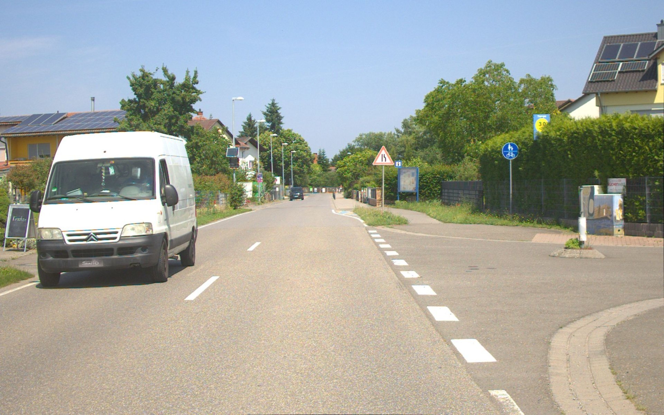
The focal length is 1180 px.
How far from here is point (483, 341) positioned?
37.3 ft

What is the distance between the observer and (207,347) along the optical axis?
36.0 feet

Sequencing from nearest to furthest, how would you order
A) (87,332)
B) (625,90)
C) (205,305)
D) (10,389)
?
(10,389) → (87,332) → (205,305) → (625,90)

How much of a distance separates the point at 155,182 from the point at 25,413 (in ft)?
40.8

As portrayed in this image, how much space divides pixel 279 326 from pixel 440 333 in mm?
1704

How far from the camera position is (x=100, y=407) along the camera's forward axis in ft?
26.4

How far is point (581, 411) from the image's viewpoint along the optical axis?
25.9ft

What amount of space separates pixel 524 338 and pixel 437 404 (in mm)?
3531

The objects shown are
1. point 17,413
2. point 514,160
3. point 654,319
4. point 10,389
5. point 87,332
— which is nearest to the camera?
point 17,413

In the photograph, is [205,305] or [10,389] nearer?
[10,389]

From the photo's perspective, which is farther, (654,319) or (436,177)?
(436,177)

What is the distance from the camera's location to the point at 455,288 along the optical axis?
1718cm

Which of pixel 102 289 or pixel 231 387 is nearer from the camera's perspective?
pixel 231 387

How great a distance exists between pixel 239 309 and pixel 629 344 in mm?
5082

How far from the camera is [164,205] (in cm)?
1893

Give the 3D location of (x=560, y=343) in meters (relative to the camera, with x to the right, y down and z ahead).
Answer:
(2.19, 1.32, 11.29)

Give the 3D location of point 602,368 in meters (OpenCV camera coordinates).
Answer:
(2.24, 1.34, 9.71)

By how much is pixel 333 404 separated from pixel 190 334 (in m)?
4.05

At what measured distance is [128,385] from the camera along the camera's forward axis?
349 inches

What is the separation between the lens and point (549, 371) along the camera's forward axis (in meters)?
9.59

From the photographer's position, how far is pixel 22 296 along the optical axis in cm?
1673

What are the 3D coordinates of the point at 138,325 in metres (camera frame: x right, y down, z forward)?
(-2.03, 1.30, 12.62)

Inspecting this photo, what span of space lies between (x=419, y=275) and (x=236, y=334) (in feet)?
26.2
